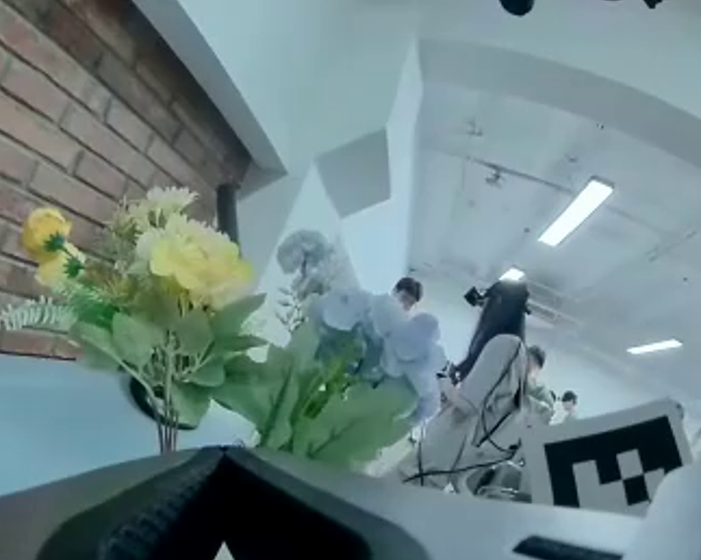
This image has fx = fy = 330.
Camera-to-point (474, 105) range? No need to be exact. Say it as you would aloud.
two hundred fifty-seven centimetres
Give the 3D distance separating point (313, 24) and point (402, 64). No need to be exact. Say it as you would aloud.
twenty-nine centimetres
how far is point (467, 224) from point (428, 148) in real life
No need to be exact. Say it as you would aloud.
one hundred forty-five centimetres
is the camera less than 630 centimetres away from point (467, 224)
yes
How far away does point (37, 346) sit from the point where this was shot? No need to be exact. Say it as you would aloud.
forty-one centimetres
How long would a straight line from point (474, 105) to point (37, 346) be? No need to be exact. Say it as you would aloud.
three hundred seven centimetres
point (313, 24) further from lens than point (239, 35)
yes
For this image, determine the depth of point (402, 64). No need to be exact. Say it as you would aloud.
ninety-four centimetres
